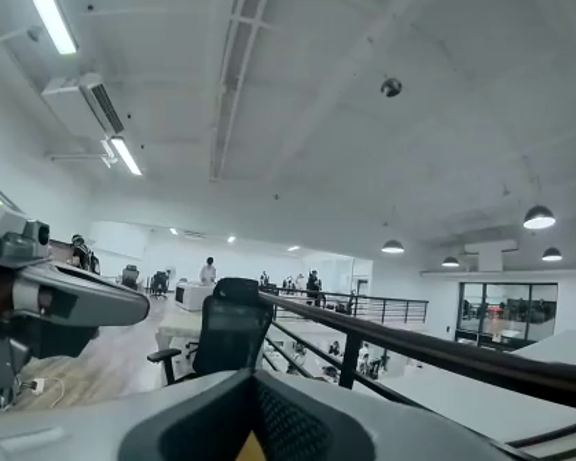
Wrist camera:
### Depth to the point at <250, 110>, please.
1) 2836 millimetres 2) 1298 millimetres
1) 2836 millimetres

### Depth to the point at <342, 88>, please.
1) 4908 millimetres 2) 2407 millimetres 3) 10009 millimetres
2) 2407 millimetres

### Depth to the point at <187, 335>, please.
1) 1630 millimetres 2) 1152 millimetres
2) 1152 millimetres

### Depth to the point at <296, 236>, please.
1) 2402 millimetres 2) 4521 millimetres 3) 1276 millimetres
2) 4521 millimetres

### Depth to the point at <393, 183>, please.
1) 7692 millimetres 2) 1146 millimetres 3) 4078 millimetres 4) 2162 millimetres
3) 4078 millimetres

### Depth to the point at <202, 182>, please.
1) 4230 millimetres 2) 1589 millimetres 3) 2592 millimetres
1) 4230 millimetres

